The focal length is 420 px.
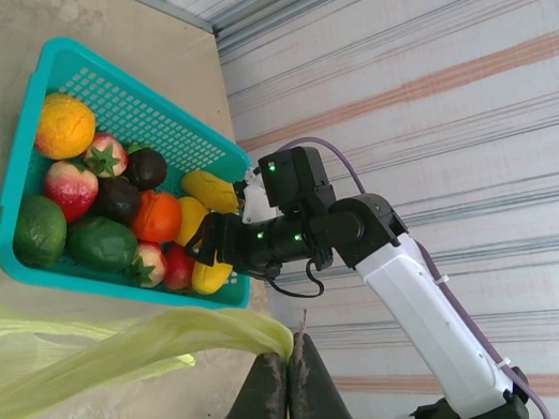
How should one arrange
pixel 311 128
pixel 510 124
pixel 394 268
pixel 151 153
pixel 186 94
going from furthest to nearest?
pixel 311 128, pixel 186 94, pixel 510 124, pixel 151 153, pixel 394 268

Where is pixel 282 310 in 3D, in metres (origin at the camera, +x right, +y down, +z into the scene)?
(0.007, 0.217, 0.901)

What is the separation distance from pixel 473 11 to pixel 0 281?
0.773 metres

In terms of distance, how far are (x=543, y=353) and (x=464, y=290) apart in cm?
14.9

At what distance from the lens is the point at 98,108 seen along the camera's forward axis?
0.528 m

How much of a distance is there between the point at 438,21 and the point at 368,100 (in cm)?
17.2

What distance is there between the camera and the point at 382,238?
0.412m

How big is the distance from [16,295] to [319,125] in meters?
0.587

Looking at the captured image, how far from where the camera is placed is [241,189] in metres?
0.566

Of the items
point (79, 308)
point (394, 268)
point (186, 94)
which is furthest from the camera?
point (186, 94)

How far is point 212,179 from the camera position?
25.84 inches

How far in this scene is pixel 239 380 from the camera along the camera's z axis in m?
0.727

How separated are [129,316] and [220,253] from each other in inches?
6.58

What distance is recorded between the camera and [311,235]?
0.453 meters

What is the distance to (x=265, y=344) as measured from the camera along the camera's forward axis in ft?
0.301

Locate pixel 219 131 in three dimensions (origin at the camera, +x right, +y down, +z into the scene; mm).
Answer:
(-117, -152, 816)

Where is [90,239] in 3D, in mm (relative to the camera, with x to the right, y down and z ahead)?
(-217, 34, 478)

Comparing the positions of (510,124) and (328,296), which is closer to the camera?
(510,124)

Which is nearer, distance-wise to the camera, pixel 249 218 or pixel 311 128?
pixel 249 218

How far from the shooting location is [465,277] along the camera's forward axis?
718mm

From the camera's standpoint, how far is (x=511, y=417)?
14.32 inches

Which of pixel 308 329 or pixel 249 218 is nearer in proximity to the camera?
pixel 249 218

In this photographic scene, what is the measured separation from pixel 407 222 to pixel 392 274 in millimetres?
368
